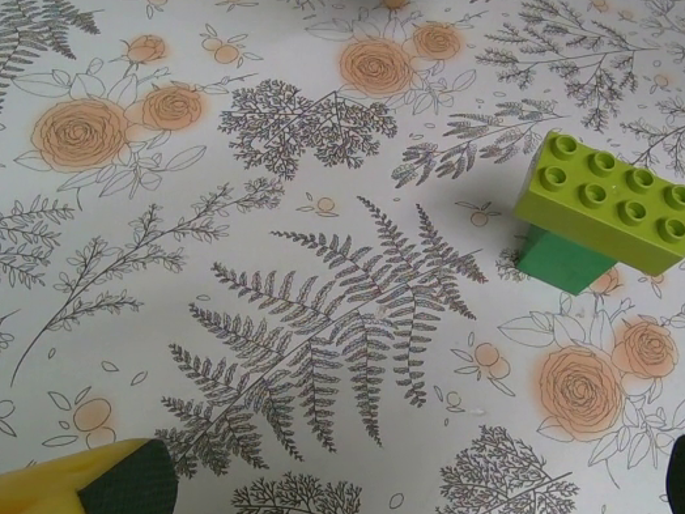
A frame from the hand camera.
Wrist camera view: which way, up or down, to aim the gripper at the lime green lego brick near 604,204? Up.
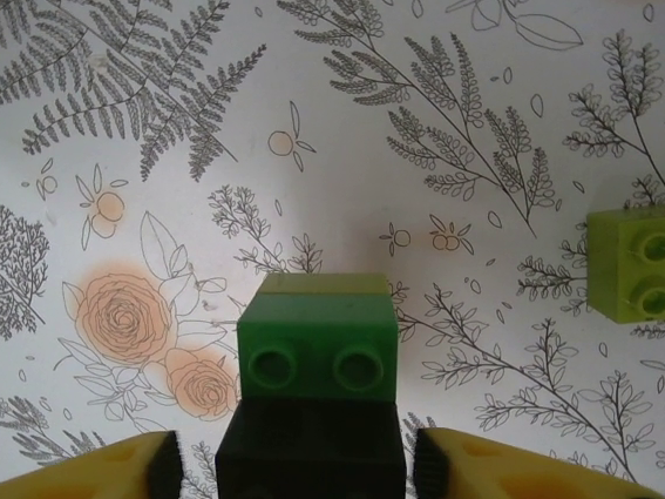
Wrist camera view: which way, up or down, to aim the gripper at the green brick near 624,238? Up.
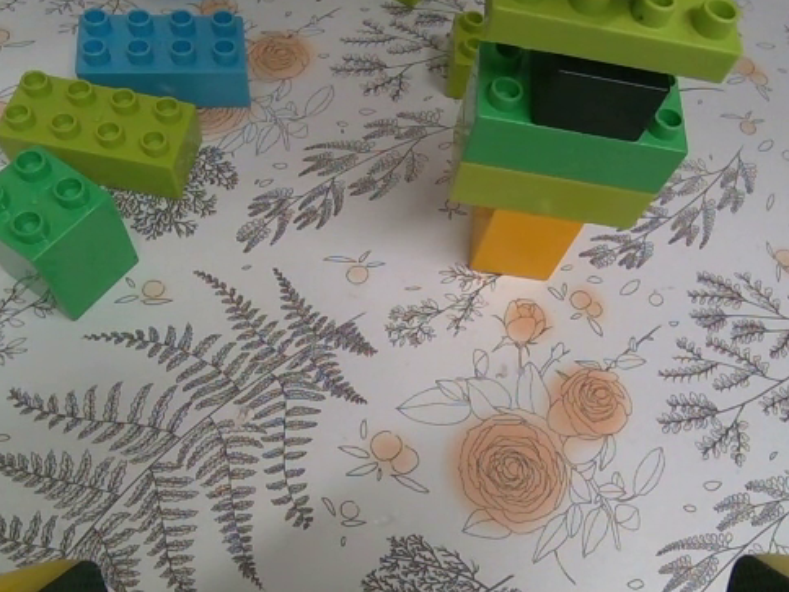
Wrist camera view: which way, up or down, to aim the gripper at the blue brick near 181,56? Up.
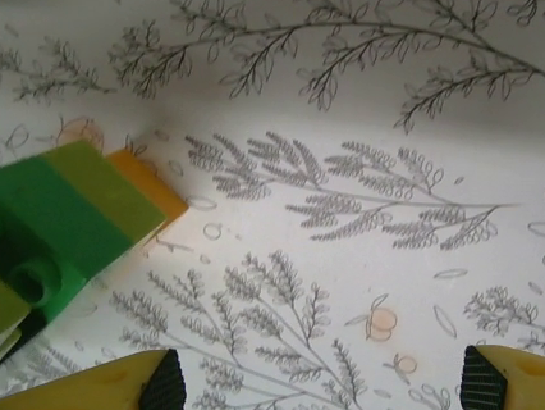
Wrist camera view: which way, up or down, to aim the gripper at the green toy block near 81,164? Up.
